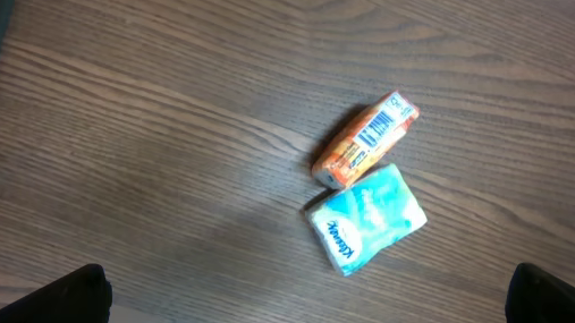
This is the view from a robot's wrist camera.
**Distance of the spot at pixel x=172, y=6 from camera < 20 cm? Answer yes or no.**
No

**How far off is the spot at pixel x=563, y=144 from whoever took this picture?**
31.9 cm

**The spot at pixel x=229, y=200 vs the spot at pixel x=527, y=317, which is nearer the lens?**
The spot at pixel x=527, y=317

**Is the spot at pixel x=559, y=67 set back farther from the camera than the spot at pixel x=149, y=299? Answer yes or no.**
Yes

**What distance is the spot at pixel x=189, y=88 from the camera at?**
28.2 cm

